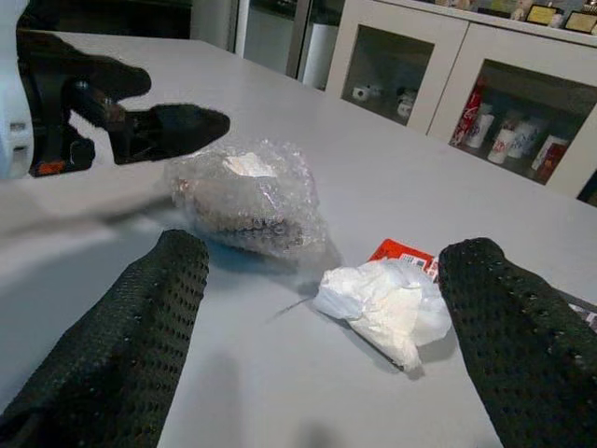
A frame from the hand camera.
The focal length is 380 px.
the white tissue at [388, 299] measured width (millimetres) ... 65
